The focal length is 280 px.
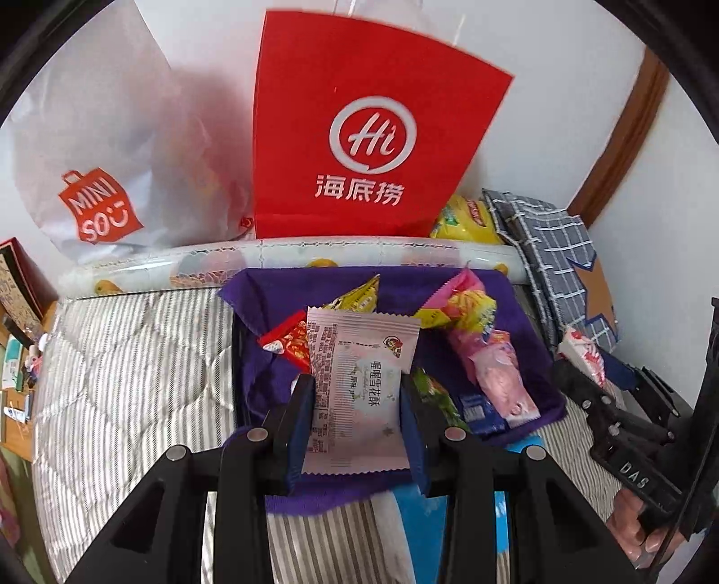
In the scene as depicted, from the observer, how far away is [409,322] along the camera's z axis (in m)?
0.129

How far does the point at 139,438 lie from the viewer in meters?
0.171

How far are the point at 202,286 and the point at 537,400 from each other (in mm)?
393

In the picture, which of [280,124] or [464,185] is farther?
[464,185]

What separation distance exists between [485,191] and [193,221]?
445 mm

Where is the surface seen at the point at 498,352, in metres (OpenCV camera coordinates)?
(0.144, 0.040, 0.250)

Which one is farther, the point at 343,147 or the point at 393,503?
the point at 343,147

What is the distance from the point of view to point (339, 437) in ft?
0.329

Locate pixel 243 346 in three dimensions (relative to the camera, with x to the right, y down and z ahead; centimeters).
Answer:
(-9.4, 2.9, 22.0)

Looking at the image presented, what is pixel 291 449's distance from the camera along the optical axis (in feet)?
0.230

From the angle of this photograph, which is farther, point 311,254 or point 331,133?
point 311,254

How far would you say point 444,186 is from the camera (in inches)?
11.14

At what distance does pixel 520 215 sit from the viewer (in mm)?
330

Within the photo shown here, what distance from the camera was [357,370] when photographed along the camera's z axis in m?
0.112

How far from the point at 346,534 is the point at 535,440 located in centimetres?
18.3

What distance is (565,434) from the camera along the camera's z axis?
0.851ft

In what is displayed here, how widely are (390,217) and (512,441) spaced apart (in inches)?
10.82

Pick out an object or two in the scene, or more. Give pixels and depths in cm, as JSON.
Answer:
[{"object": "pale pink snack packet", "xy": [359, 386], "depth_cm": 10.8}, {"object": "purple cloth-lined basket", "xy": [534, 359], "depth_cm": 27.9}, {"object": "striped mattress", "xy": [134, 359], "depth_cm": 20.8}]
